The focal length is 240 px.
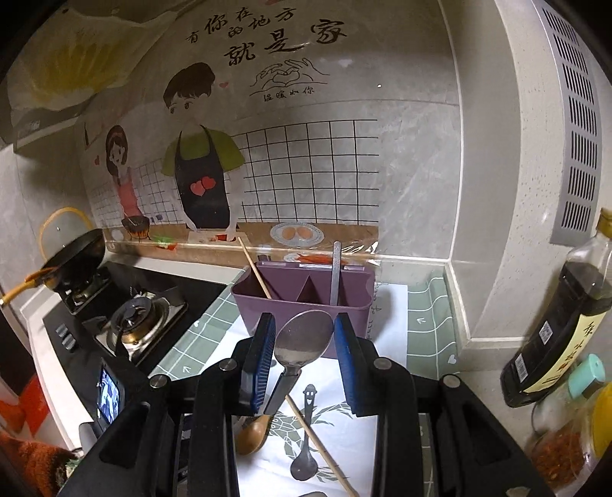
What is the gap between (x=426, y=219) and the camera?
37.8cm

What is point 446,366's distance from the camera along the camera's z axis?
0.829ft

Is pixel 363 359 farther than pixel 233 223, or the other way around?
pixel 233 223

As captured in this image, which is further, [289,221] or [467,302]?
[289,221]

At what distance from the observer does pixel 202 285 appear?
51.8 cm

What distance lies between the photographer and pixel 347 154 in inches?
14.48

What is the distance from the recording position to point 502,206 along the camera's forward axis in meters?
0.181

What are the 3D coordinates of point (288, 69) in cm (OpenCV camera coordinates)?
(-2.9, -32.8, 30.9)

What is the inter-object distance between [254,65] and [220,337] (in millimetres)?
499

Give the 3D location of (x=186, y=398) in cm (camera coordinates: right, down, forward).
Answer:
(-4.0, 4.7, 6.2)

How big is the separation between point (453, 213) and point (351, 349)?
1.243ft

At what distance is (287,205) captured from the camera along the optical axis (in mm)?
457

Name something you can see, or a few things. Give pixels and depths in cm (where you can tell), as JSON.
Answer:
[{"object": "pan", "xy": [72, 252]}, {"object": "gas stove", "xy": [130, 317], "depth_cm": 38.1}, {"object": "metal spoon", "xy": [302, 340], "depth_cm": 12.5}, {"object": "soy sauce bottle", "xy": [562, 321]}]

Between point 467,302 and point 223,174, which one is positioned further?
point 223,174

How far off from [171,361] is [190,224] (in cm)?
37.1

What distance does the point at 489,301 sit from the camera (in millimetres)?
210

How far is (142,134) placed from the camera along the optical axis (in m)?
0.467

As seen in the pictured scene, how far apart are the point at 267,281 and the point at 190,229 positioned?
13.78 inches
